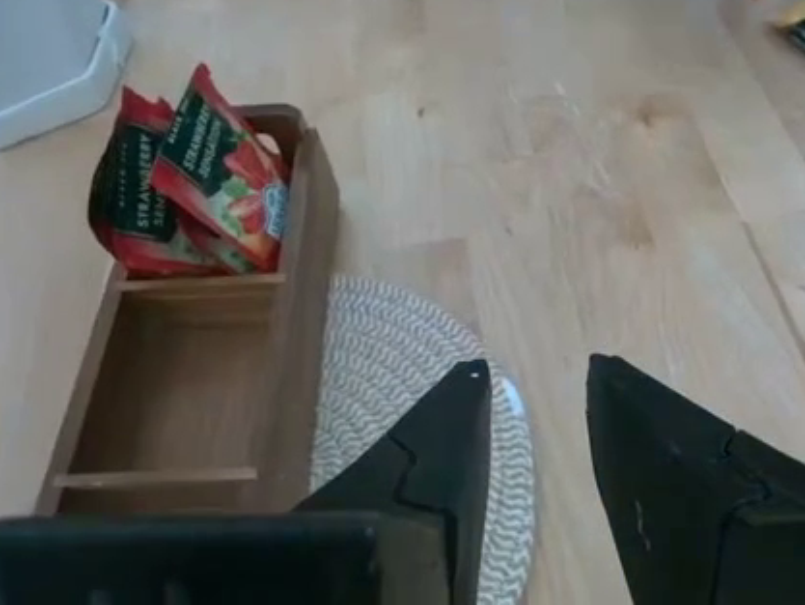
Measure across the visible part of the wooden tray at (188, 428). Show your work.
Actual size ≈ 8.6 cm
Edge pixels: (105, 302), (323, 328)
Size in the image = √((323 − 105)² + (328 − 302)²) = 220 px
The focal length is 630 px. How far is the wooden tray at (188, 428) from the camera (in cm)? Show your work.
Distance = focal length × actual size ÷ size in the image = 630 × 8.6 ÷ 220 = 24.6 cm
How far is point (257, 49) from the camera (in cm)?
40.4
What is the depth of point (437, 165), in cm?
34.5
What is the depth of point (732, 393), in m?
0.27
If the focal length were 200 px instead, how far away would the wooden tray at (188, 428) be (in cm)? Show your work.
Distance = focal length × actual size ÷ size in the image = 200 × 8.6 ÷ 220 = 7.8 cm
